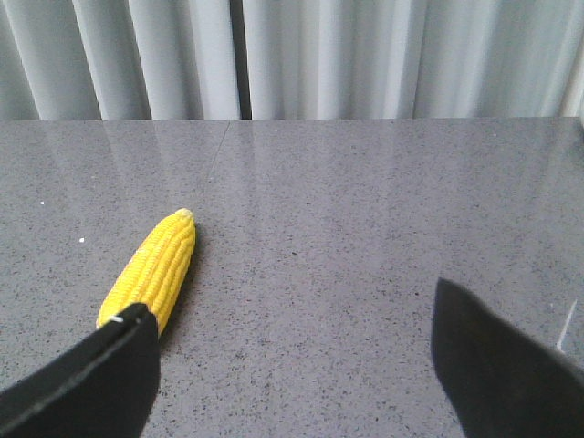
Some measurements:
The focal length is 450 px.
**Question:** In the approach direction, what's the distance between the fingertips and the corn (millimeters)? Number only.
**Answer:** 222

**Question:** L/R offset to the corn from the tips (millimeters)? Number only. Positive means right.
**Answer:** -116

